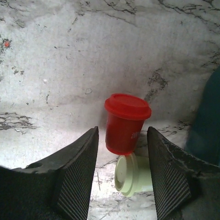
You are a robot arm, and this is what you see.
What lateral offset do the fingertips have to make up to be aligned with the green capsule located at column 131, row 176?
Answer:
To line the gripper up with the green capsule located at column 131, row 176, it needs to move 0.010 meters to the right.
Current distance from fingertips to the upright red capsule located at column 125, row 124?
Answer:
The upright red capsule located at column 125, row 124 sits 0.022 meters from the gripper's fingertips.
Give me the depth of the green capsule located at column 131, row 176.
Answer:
In camera coordinates, the green capsule located at column 131, row 176 has a depth of 0.137 meters.
